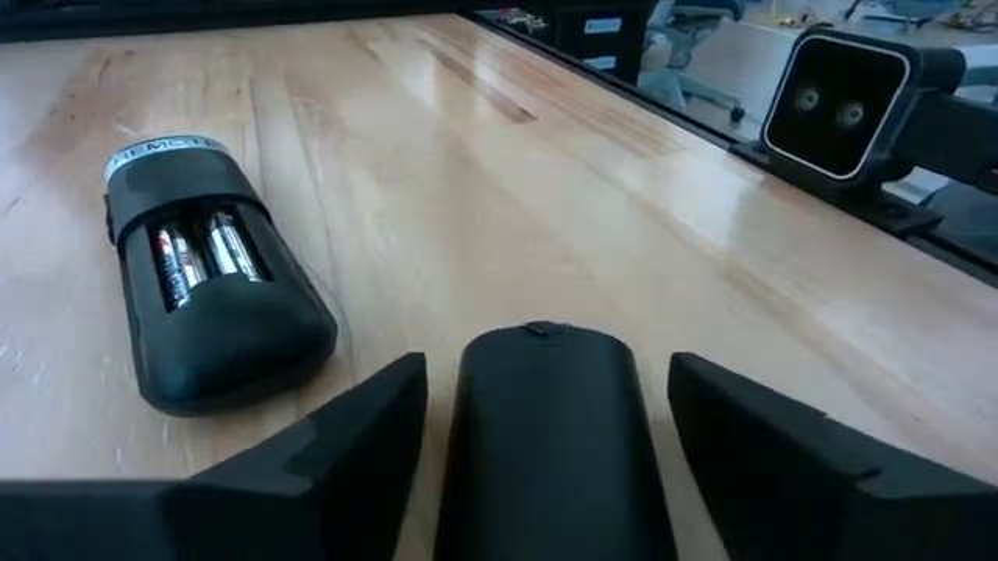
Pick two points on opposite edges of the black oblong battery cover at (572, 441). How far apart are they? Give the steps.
Real size ≈ 3.6 cm
Endpoints: (449, 441), (651, 441)
Apparent size = 651 − 449 = 202 px
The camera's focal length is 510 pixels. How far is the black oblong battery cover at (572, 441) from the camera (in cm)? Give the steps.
Depth = focal length × real size / apparent size = 510 × 3.6 / 202 = 9.1 cm
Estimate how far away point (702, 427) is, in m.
0.092
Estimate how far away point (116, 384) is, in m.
0.118
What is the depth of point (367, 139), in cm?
24.4
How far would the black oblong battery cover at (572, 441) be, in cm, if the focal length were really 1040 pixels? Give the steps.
Depth = focal length × real size / apparent size = 1040 × 3.6 / 202 = 18.5 cm
